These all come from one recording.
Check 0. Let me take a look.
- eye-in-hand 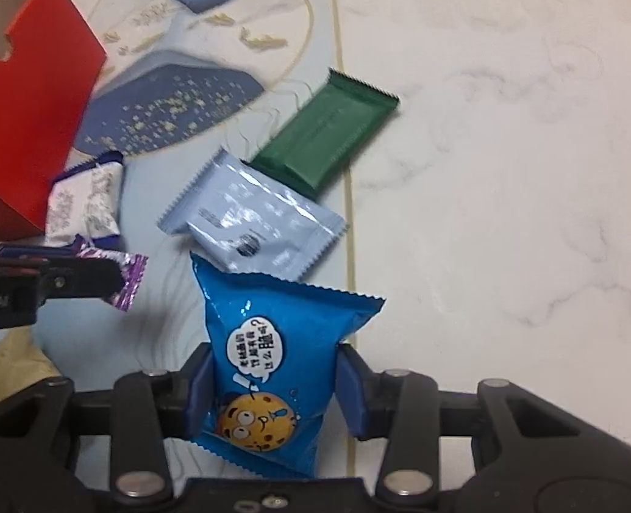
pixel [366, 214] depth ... 23.6 centimeters
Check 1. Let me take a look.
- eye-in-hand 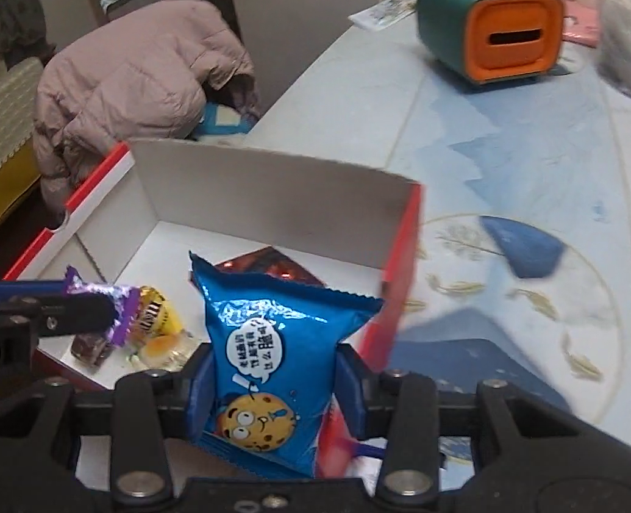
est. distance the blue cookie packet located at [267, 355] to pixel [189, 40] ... 102.7 centimeters
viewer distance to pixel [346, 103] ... 58.3 centimeters
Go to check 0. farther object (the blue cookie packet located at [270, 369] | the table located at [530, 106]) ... the table
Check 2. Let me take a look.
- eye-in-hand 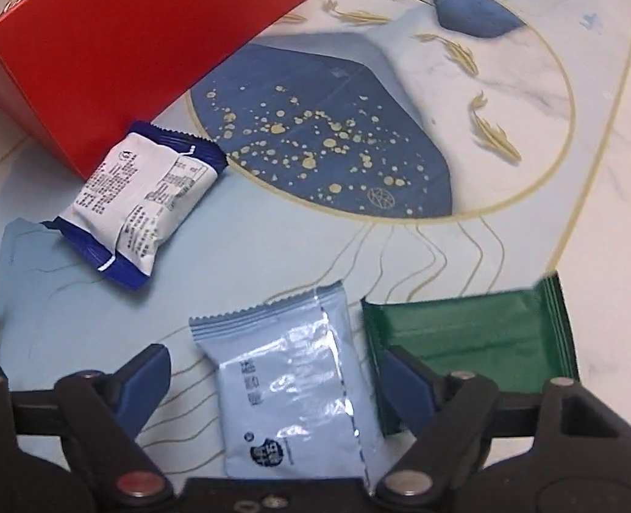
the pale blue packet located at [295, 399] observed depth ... 15.1 centimeters
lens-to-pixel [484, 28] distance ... 26.9 centimeters
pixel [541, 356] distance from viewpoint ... 16.0 centimeters
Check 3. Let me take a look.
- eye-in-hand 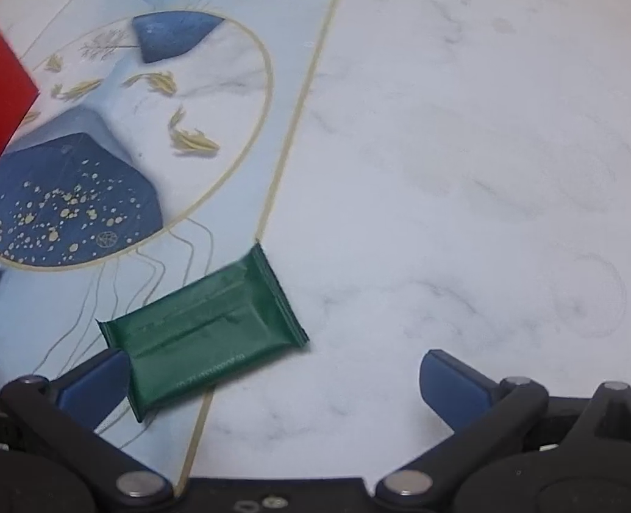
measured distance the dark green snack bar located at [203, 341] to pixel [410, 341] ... 8.8 centimeters
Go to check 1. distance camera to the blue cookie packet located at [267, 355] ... 13.1 centimeters
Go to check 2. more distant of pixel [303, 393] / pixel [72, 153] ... pixel [72, 153]
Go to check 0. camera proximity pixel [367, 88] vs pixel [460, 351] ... pixel [460, 351]
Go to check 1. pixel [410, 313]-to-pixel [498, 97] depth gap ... 19.9 centimeters
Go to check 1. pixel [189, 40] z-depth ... 95.9 centimeters
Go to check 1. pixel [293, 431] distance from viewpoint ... 12.8 centimeters
